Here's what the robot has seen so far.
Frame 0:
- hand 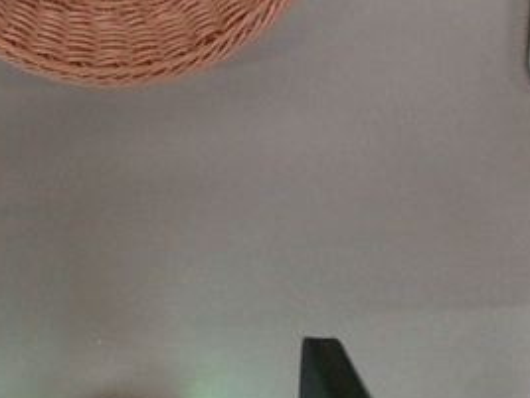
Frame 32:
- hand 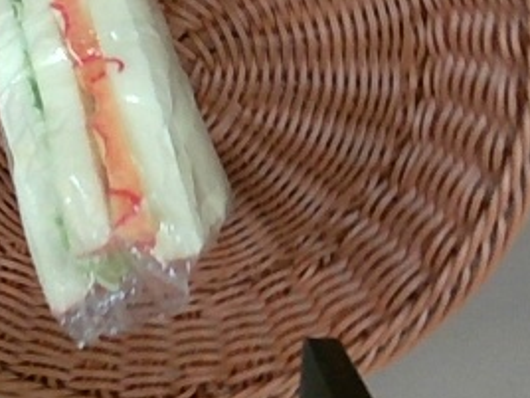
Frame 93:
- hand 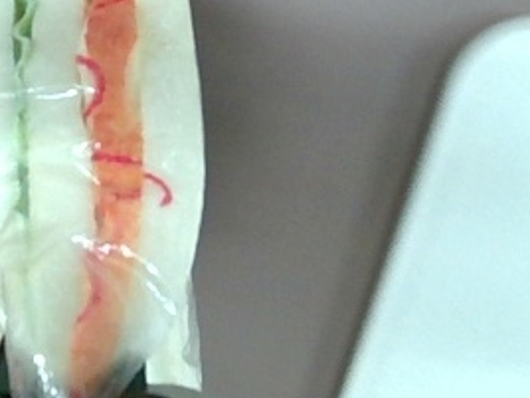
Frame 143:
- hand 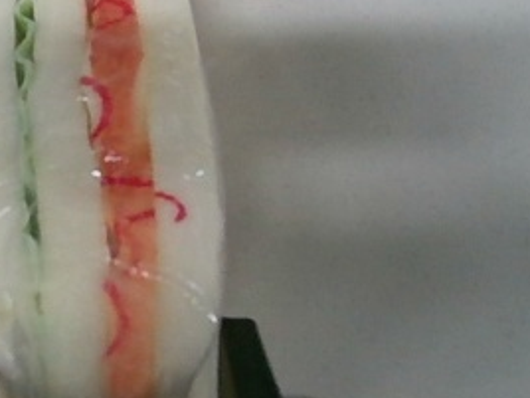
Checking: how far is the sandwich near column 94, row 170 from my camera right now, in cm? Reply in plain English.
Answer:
Close to 14.3 cm.
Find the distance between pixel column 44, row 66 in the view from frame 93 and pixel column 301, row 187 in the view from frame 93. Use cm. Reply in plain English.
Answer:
Around 21.5 cm, point to point.
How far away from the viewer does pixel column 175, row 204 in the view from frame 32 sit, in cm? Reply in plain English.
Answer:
Depth: 21.0 cm.
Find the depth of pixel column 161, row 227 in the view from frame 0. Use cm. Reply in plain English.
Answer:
I'd say 63.2 cm.
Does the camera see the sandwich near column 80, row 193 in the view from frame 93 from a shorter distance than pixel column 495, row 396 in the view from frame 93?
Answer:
yes
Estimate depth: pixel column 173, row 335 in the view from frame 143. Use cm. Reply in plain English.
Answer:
Roughly 14.1 cm from the viewpoint.
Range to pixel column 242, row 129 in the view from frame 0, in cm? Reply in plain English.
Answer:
That's 59.8 cm.
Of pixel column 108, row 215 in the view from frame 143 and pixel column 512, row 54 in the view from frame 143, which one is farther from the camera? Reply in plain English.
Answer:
I'd go with pixel column 512, row 54 in the view from frame 143.
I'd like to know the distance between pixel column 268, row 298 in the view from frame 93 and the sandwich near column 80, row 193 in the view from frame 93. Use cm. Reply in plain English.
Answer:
Straight line: 24.5 cm.
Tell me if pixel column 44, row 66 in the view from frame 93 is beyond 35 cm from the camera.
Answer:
no
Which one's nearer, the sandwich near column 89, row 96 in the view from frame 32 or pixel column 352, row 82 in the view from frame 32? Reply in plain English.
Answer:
The sandwich near column 89, row 96 in the view from frame 32 is the nearer one.
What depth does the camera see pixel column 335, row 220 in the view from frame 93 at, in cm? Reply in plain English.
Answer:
Roughly 35.9 cm from the viewpoint.
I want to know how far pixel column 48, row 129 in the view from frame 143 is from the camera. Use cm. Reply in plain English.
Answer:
Depth: 14.5 cm.
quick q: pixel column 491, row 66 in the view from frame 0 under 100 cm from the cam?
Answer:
yes
